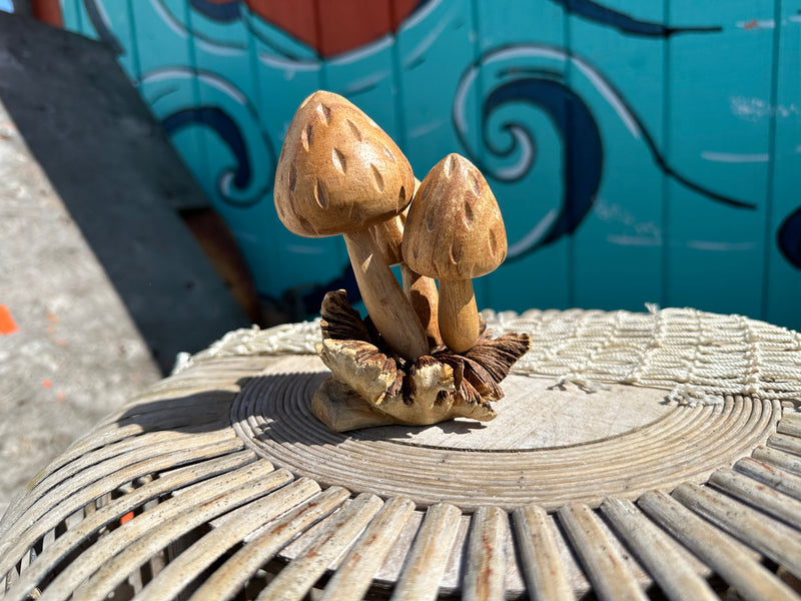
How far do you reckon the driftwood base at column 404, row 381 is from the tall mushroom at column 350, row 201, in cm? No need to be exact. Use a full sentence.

The straight-line distance between the driftwood base at column 404, row 381 and the tall mushroom at column 350, row 201 is 8 cm.

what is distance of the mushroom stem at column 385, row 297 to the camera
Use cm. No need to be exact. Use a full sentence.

In this image, the depth of the mushroom stem at column 385, row 297 is roughly 36 cm.

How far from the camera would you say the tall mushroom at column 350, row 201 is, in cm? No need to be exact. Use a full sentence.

Looking through the camera, the tall mushroom at column 350, row 201 is about 33 cm away.

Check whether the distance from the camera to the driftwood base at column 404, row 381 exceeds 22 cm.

Yes.

